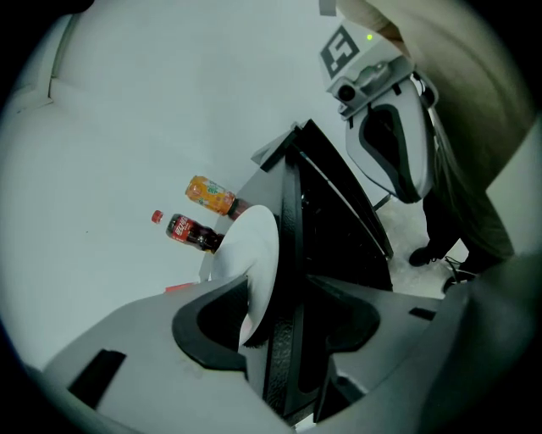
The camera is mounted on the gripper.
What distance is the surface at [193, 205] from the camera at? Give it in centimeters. 43.7cm, roughly.
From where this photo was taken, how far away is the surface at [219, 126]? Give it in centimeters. It's 45.0cm away.
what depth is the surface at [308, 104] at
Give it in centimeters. I'd estimate 42.4cm.
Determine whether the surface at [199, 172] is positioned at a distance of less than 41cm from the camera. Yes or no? no
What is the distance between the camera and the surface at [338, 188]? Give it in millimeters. Somewhere near 293mm.
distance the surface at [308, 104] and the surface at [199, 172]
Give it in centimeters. About 55.7cm.
